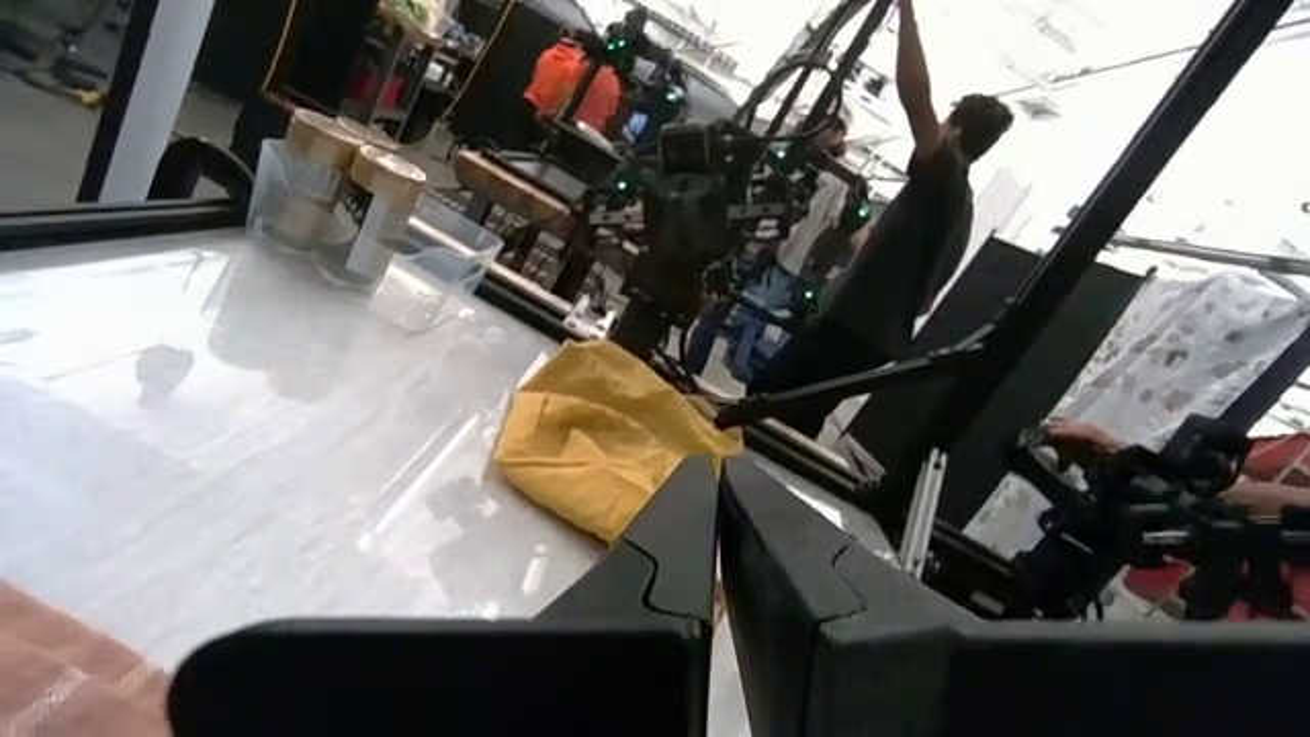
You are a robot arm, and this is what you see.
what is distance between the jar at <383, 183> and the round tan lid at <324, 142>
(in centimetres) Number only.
5.8
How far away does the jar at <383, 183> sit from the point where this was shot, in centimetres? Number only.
54.6
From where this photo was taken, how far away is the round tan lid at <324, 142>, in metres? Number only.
0.541
